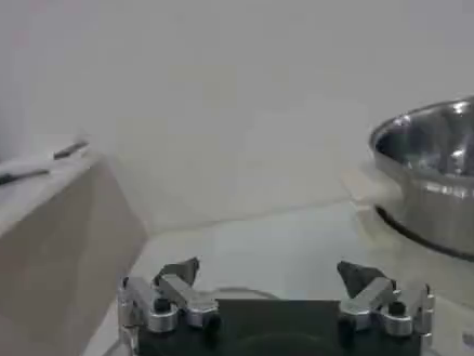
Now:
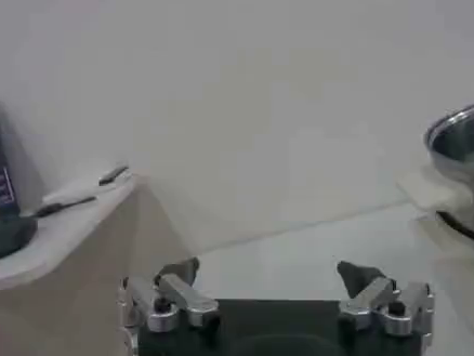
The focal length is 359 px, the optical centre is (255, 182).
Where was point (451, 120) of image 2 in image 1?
[396, 122]
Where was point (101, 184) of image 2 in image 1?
[55, 158]
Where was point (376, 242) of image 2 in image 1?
[325, 234]
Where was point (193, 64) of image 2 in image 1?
[159, 44]
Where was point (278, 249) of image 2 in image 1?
[232, 235]
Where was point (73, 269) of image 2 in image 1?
[22, 244]
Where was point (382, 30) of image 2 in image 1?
[348, 30]
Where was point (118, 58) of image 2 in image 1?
[82, 30]
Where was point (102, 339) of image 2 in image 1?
[49, 315]
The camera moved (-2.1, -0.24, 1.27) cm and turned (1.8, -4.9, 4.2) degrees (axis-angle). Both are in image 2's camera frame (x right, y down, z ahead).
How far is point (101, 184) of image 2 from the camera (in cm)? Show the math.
Match in image 1: (55, 158)
Lens distortion: small
Without the rotation = (55, 158) rotated by (-1.8, 4.9, -4.2) degrees = (93, 183)
Parallax in x = 93 - 101 = -8 px, too small to triangulate
Depth ~ 70.5 cm
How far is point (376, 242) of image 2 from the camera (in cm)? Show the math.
Match in image 1: (325, 234)
Lens distortion: small
Without the rotation = (325, 234) rotated by (-1.8, 4.9, -4.2) degrees = (362, 240)
Parallax in x = 362 - 376 = -14 px
Pixels from centre = 362 - 255 = 107 px
Depth = (focal length * move right - pixels from centre * move ahead) / parallax = (359 * (-2.1) - 107 * 1.27) / (-14) = (-753.9 - 135.89) / (-14) = -889.79 / (-14) = 63.6 cm
